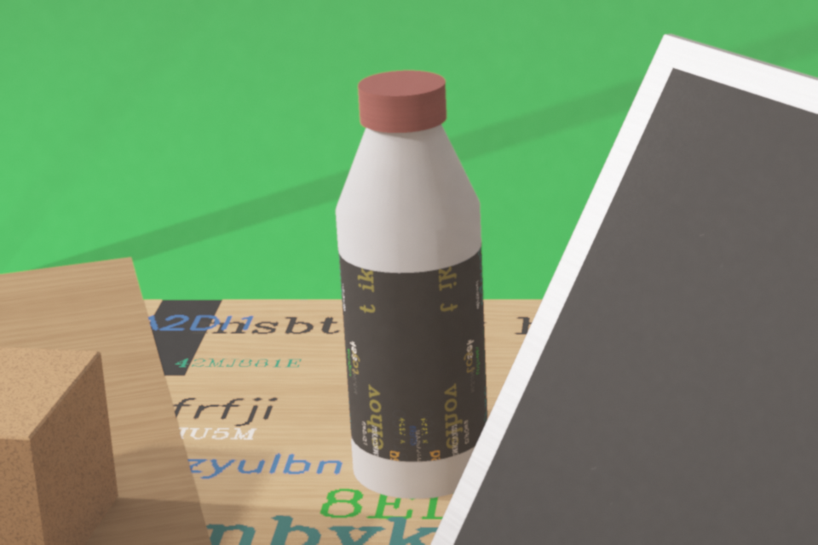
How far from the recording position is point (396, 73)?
2.142 feet

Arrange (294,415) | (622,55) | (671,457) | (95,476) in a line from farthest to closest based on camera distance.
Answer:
(622,55) > (294,415) > (95,476) > (671,457)

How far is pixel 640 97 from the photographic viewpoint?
53.7 centimetres

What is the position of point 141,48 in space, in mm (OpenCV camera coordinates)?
(-505, -421, 3538)

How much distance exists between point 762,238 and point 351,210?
0.195 metres

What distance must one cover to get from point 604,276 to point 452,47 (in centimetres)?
295.1

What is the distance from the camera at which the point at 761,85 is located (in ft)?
1.653

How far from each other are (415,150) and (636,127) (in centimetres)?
12.0

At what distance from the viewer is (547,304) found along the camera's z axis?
0.540 metres

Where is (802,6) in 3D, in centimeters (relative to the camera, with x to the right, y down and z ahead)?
(75.2, -50.9, 359.4)

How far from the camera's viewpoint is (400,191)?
637 millimetres

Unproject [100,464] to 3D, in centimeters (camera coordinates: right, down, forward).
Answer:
(-11.0, 6.8, 66.7)

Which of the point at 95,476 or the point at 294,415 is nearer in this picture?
the point at 95,476

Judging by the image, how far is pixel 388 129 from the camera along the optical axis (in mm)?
634

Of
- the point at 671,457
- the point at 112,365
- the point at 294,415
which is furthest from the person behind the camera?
the point at 112,365

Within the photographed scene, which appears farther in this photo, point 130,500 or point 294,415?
point 294,415

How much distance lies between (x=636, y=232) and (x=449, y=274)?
0.135 m

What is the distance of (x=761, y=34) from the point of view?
3427 mm

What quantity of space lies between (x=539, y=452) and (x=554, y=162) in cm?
232.9

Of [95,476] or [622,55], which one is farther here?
[622,55]

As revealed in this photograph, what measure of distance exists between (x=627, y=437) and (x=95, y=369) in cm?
23.2

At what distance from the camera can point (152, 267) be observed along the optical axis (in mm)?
2520

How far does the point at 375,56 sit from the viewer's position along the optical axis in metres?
3.414
